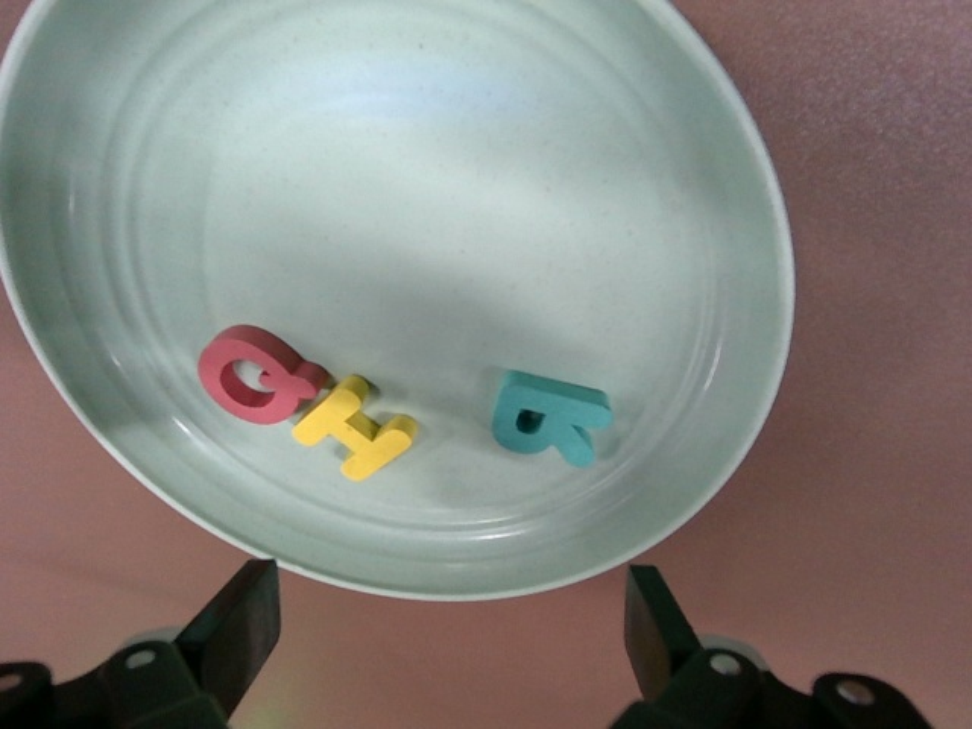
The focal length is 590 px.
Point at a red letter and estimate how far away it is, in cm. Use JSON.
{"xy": [251, 378], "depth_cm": 18.9}
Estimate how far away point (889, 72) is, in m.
0.130
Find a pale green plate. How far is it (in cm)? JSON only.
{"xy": [669, 183], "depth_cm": 14.0}
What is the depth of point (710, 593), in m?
0.235
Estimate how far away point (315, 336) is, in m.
0.178
